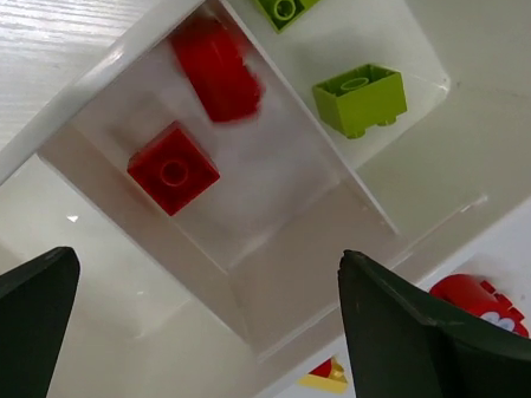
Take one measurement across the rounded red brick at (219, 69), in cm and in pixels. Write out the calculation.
True size ≈ 2.5 cm
Endpoints: (191, 85), (242, 56)
Apparent size = sqrt((242 - 191)^2 + (85 - 56)^2) = 59 px
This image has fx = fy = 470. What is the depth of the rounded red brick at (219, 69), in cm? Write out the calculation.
Distance = focal length * true size / apparent size = 470 * 2.5 / 59 = 19.9 cm
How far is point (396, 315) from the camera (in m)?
0.10
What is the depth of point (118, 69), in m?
0.14
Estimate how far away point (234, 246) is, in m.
0.27
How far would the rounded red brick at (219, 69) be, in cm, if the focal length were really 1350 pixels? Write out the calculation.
Distance = focal length * true size / apparent size = 1350 * 2.5 / 59 = 57.2 cm
